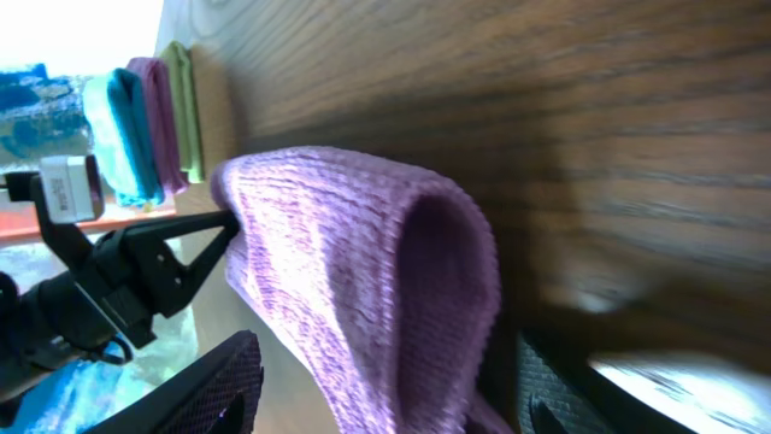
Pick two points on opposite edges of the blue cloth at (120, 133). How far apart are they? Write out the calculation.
True size ≈ 14.3 cm
Opposite edges: (108, 75), (135, 205)
Size in the image = sqrt((135 - 108)^2 + (205 - 75)^2) = 133 px
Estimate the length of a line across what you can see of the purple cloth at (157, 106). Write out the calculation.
True size ≈ 15.0 cm
Opposite edges: (143, 58), (182, 191)
Size in the image = sqrt((182 - 143)^2 + (191 - 58)^2) = 139 px
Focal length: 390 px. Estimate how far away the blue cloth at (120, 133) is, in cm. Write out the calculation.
Depth = focal length * true size / size in the image = 390 * 14.3 / 133 = 41.9 cm
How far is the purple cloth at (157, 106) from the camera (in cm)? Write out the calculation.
Depth = focal length * true size / size in the image = 390 * 15.0 / 139 = 42.1 cm
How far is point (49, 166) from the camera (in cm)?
23.4
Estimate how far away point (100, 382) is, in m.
1.04
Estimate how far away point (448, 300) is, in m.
0.10
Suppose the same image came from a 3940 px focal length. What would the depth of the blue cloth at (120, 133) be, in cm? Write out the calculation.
Depth = focal length * true size / size in the image = 3940 * 14.3 / 133 = 423.6 cm
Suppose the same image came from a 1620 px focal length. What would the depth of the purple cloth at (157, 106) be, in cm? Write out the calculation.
Depth = focal length * true size / size in the image = 1620 * 15.0 / 139 = 174.8 cm
